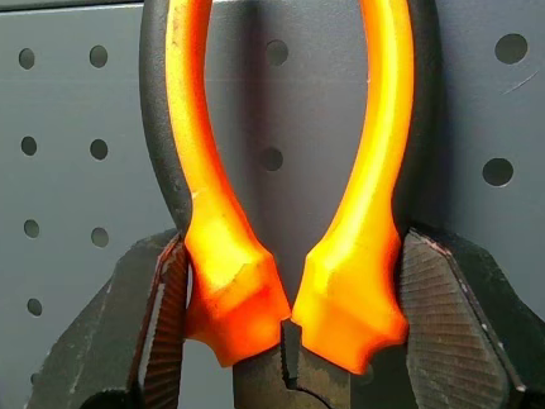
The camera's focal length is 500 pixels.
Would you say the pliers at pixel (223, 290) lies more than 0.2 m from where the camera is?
No.
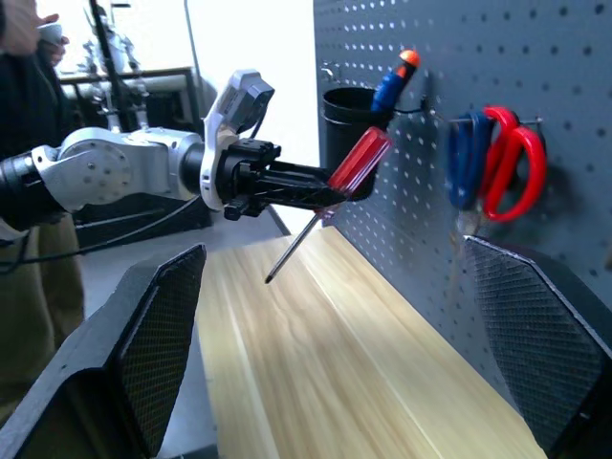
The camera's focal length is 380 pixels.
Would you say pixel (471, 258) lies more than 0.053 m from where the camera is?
Yes.
